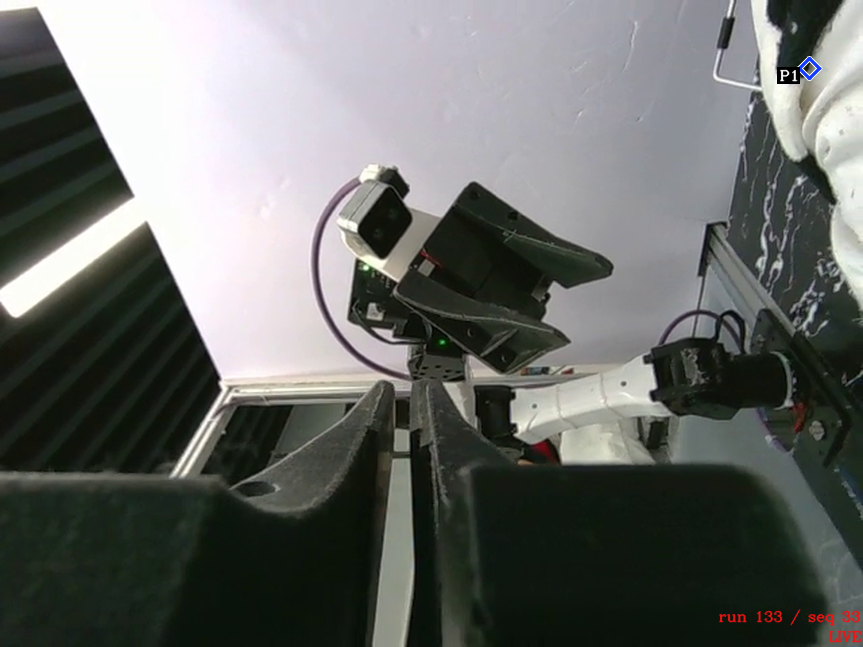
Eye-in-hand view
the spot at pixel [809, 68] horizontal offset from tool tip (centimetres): right: 16.3
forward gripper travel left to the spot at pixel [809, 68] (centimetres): 13.1
